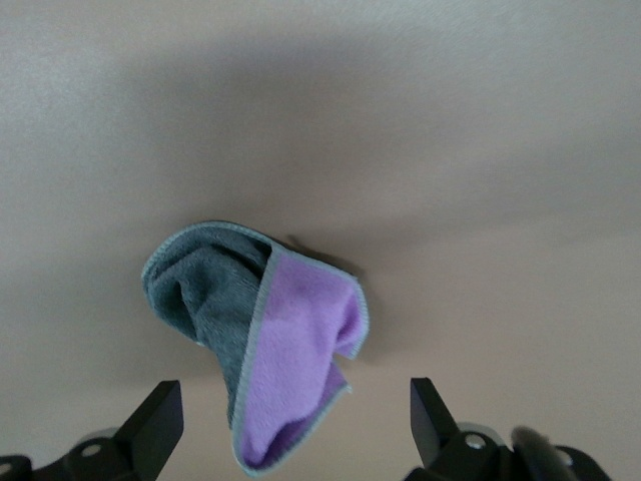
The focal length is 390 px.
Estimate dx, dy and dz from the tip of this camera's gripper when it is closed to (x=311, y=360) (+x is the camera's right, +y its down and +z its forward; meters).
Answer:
(0.004, 0.016, 0.084)

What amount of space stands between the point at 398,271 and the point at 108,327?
23.3 centimetres

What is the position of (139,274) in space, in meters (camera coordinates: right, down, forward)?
(-0.135, 0.024, 0.285)

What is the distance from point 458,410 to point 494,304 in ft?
0.370

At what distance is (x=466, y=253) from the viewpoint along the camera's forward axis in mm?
260

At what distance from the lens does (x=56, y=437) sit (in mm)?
375

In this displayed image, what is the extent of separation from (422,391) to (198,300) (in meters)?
0.179

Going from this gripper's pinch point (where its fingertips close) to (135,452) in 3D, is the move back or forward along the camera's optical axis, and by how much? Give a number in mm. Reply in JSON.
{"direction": "back", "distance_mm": 50}

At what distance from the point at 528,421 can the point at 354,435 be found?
0.500 ft

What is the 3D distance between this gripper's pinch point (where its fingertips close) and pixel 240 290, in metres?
0.104

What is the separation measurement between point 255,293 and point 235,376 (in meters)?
0.055

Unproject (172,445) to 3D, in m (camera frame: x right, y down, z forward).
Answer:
(-0.055, 0.074, 0.140)

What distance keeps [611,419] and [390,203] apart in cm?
27.6

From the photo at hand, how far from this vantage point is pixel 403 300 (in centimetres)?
28.2

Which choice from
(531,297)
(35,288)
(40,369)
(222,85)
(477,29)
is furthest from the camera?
(40,369)

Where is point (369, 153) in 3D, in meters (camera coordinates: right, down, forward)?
(0.028, -0.053, 0.233)

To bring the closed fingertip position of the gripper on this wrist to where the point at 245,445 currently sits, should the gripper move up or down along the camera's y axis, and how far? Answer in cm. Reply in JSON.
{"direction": "down", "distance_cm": 5.7}

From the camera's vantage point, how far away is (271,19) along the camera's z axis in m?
0.203

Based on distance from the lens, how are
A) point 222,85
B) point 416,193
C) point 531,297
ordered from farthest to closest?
point 531,297
point 416,193
point 222,85

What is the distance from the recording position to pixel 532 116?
217 millimetres

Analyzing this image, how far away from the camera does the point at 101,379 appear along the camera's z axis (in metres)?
0.336

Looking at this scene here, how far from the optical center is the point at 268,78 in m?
0.217

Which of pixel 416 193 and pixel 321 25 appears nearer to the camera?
pixel 321 25

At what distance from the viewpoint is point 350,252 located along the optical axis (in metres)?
0.266

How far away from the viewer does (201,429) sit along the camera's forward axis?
35.9 cm

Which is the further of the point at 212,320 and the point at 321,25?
the point at 212,320

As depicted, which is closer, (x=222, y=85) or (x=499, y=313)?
(x=222, y=85)
